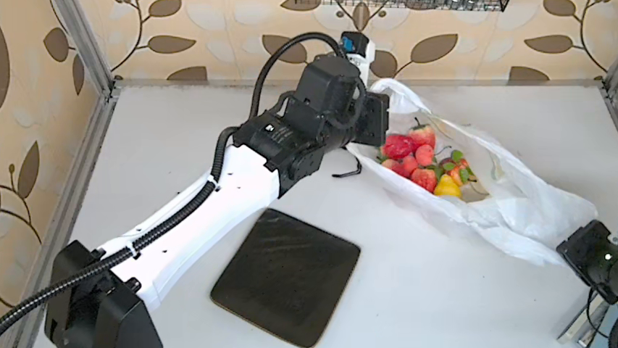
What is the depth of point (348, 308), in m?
0.91
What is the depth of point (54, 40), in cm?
108.5
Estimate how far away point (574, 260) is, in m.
0.71
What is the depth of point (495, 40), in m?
1.17
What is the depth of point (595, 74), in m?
1.24
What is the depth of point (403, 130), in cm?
109.2
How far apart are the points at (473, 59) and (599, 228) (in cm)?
59.4
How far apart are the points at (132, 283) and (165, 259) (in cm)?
3.3
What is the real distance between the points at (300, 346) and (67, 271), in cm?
48.0
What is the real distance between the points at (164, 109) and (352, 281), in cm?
58.9
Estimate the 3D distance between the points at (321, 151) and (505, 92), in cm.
82.3
